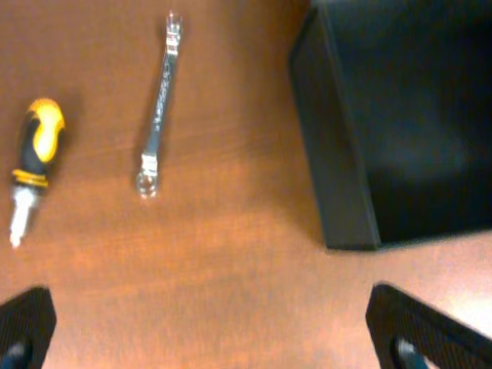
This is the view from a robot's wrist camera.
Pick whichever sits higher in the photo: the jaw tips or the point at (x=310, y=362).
The jaw tips.
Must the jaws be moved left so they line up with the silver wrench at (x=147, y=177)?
yes
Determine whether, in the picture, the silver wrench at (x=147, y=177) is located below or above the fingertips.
Above.
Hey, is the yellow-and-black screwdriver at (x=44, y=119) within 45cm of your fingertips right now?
yes
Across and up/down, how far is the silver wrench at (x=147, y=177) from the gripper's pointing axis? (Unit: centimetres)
Left: 5.6cm, then down: 4.8cm.
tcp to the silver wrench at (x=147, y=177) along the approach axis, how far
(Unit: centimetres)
Roughly 18.9cm.
